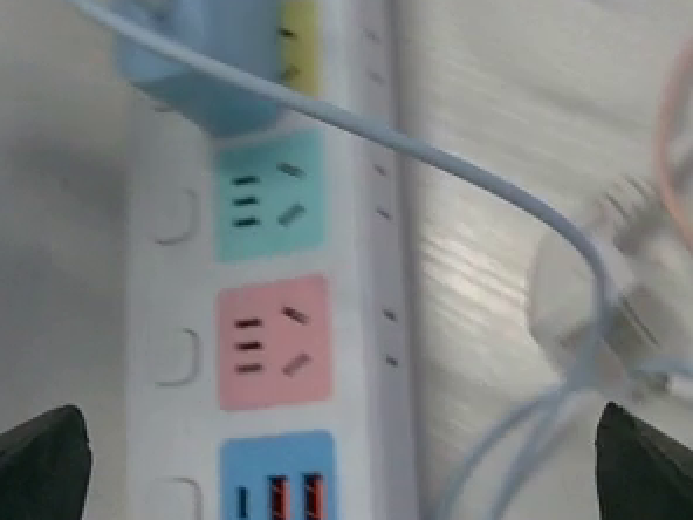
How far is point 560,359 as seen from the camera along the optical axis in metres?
0.25

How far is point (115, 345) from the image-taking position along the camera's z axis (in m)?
0.30

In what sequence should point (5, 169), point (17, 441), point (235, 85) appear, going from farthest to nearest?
point (5, 169) → point (235, 85) → point (17, 441)

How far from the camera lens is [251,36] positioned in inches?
10.08

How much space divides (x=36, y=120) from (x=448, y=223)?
0.527ft

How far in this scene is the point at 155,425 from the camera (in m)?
0.26

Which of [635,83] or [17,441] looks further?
[635,83]

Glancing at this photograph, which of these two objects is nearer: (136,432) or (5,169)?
(136,432)

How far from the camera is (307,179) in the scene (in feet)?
0.85

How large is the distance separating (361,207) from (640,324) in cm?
8.2

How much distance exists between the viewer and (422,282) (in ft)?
0.90

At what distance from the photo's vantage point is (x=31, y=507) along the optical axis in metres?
0.13

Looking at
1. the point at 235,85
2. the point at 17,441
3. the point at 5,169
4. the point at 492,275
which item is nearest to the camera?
the point at 17,441

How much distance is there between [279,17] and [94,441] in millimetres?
145

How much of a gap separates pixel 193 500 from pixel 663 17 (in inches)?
7.67

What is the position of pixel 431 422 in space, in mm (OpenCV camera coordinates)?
(25, 47, 262)

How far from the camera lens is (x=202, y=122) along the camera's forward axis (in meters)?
0.26

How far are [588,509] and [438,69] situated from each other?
0.463ft

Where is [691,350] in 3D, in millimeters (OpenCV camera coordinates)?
(94, 25, 247)

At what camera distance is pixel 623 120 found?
0.887ft

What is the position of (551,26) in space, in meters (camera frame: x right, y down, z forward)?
(0.063, -0.071, 0.286)

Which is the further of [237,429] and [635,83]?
[635,83]

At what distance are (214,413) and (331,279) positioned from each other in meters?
0.05
